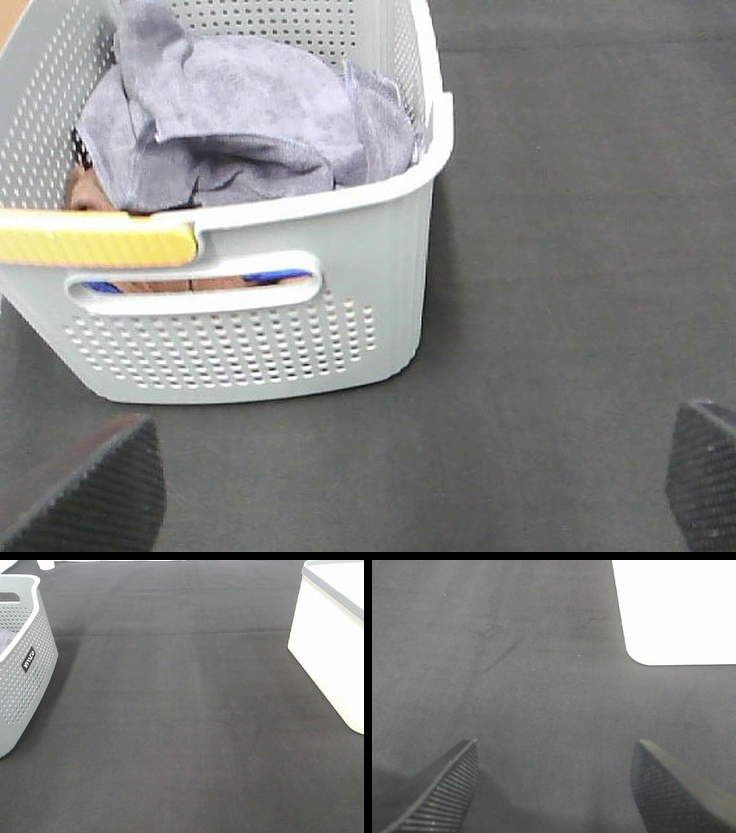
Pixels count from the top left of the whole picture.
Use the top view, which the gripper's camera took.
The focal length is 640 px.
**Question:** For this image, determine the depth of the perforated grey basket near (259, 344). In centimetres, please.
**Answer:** 37.0 centimetres

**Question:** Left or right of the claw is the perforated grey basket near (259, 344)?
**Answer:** Left

